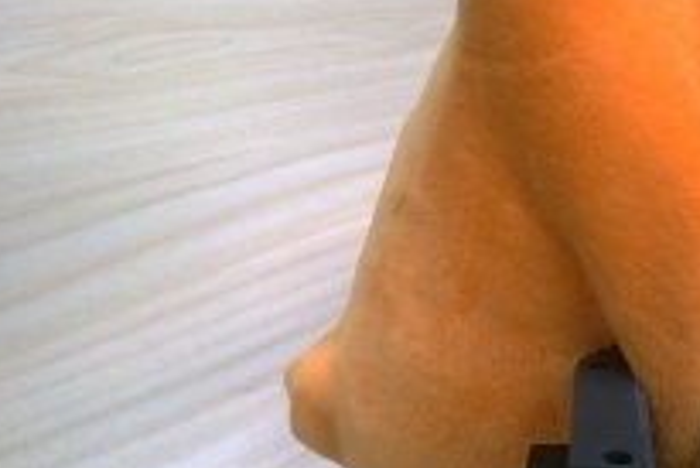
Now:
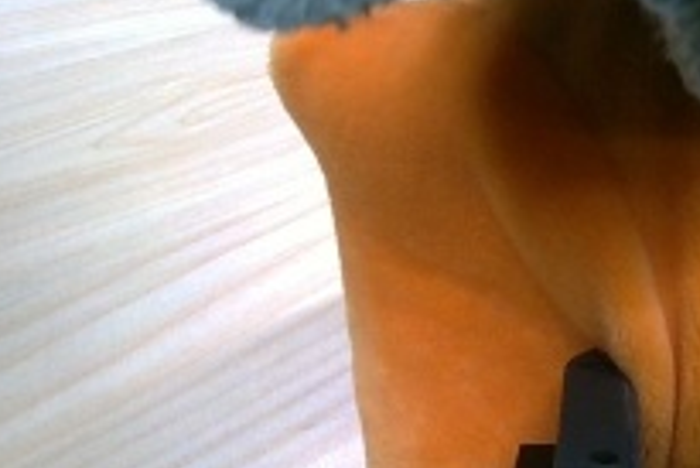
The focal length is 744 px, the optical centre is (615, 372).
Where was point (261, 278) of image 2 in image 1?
[200, 232]
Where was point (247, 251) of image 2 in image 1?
[186, 202]
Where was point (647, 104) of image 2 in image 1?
moved
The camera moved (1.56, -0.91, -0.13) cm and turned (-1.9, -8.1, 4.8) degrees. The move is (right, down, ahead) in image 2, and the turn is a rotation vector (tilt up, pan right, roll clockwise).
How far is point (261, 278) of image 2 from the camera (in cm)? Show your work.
In image 1: (200, 232)
Lens distortion: small
Corrected for the turn = (200, 232) rotated by (1.9, 8.1, -4.8) degrees = (316, 245)
Shift in x = 316 - 261 = 55 px
Pixels from centre = 316 - 615 = -299 px
Depth = (focal length * move right - pixels from centre * move ahead) / shift = (744 * 1.56 - (-299) * (-0.13)) / 55 = (1160.64 - 38.87) / 55 = 1121.77 / 55 = 20.4 cm
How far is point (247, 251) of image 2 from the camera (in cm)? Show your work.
In image 1: (186, 202)
Lens distortion: small
Corrected for the turn = (186, 202) rotated by (1.9, 8.1, -4.8) degrees = (301, 219)
Shift in x = 301 - 247 = 54 px
Pixels from centre = 301 - 615 = -314 px
Depth = (focal length * move right - pixels from centre * move ahead) / shift = (744 * 1.56 - (-314) * (-0.13)) / 54 = (1160.64 - 40.82) / 54 = 1119.82 / 54 = 20.7 cm
